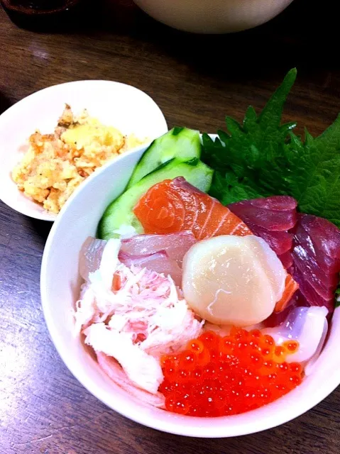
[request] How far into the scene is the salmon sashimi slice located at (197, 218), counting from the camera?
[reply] 327 millimeters, roughly.
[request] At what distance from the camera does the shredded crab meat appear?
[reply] That's 302 millimeters.
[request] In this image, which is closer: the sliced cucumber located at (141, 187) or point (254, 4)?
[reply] The sliced cucumber located at (141, 187) is closest.
